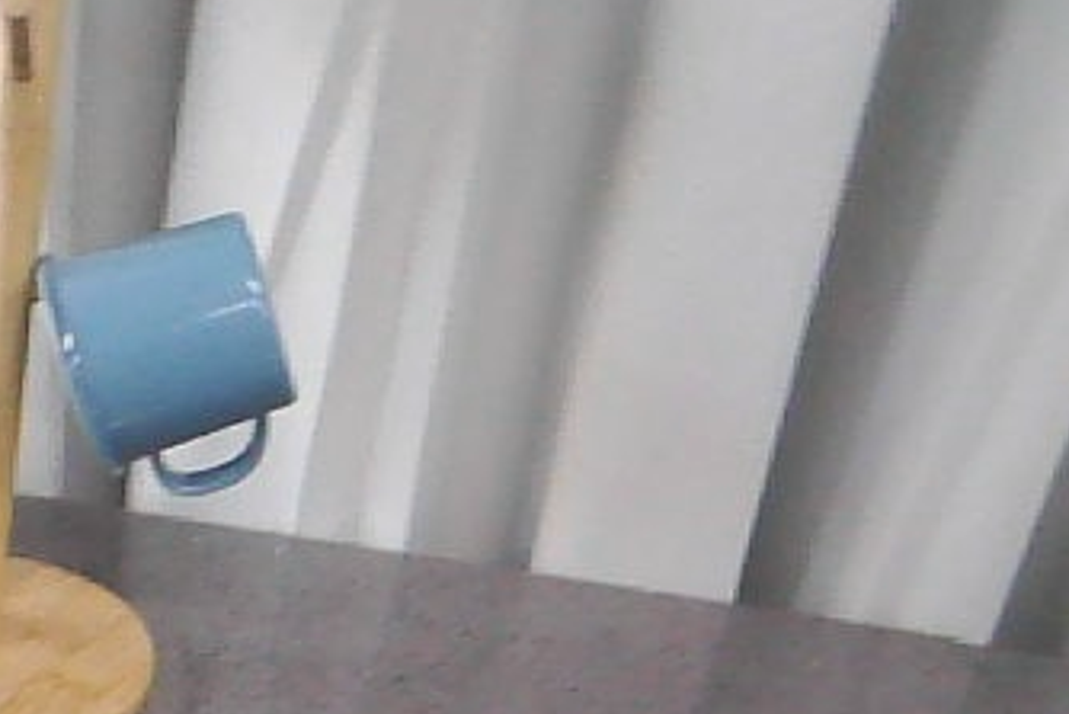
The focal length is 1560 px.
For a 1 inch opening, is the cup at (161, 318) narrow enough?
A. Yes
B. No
B

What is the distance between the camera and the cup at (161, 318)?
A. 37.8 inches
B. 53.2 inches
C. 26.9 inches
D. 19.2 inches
D

